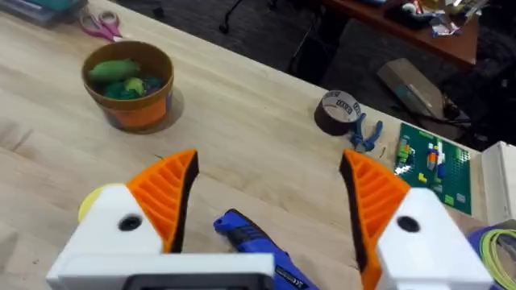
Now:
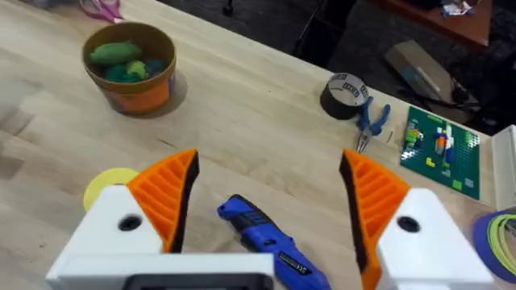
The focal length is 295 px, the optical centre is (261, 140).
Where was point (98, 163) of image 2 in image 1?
[95, 179]
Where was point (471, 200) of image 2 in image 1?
[463, 215]
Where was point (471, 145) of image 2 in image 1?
[461, 160]
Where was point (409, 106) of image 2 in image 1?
[401, 123]
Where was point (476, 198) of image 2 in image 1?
[468, 213]
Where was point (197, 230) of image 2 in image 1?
[193, 246]
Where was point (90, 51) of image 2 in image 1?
[89, 69]
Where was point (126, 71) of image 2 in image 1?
[125, 88]
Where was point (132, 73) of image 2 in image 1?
[130, 90]
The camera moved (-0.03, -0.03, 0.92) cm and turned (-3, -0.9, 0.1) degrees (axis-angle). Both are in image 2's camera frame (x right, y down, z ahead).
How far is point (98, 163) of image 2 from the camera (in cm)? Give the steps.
Same point in image 1: (95, 179)
Lens distortion: small
Without the rotation = (95, 179) rotated by (3, 0.9, -0.1) degrees = (102, 163)
Shift in x = 102 - 98 = 4 px, too small to triangulate
Depth by eye ≈ 46.5 cm
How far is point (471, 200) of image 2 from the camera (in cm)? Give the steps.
Same point in image 1: (463, 215)
Lens distortion: small
Without the rotation = (463, 215) rotated by (3, 0.9, -0.1) degrees = (468, 199)
Shift in x = 468 - 471 = -3 px, too small to triangulate
Depth by eye ≈ 55.4 cm
